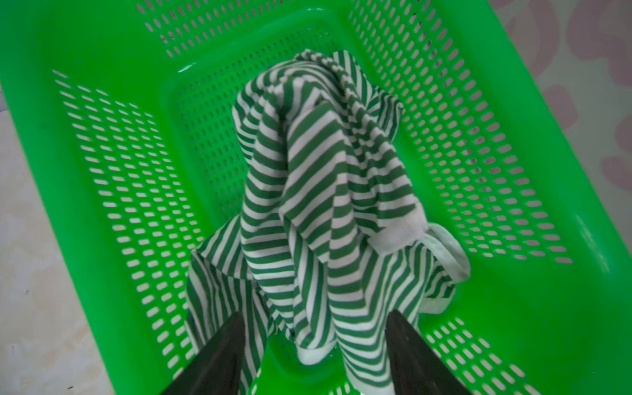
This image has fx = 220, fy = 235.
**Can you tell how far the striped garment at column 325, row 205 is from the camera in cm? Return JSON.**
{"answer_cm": 11.6}

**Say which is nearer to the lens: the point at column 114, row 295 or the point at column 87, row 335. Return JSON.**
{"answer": "point at column 114, row 295"}

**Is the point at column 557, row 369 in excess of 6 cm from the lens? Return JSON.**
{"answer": true}

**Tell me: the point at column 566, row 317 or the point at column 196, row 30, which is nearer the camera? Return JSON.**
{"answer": "point at column 566, row 317"}

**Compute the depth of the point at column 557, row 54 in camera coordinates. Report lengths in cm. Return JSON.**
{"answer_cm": 18.8}

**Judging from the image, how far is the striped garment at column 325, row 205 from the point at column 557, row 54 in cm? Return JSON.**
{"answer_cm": 24.4}

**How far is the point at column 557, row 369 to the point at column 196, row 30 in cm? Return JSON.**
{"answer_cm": 35.0}

